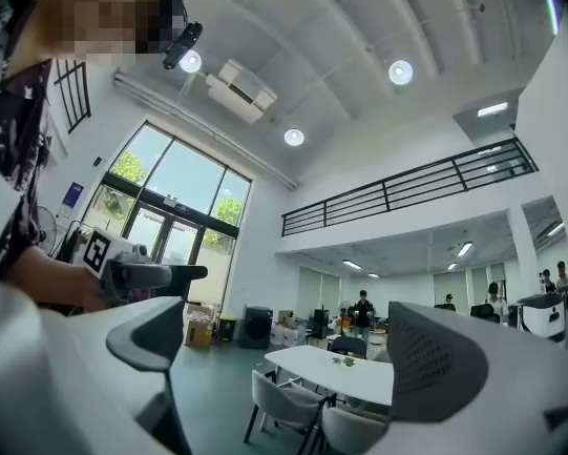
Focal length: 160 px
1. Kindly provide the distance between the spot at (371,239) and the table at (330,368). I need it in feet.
8.6 ft
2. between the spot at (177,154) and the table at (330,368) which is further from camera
the spot at (177,154)
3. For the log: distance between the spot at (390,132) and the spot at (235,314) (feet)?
21.1 ft
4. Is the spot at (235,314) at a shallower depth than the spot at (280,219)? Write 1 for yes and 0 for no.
1
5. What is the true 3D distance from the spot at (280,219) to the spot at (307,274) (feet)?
8.1 ft
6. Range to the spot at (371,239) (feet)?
9.8 ft
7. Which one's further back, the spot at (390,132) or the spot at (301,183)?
the spot at (301,183)
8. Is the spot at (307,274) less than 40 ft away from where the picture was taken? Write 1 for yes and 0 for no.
1
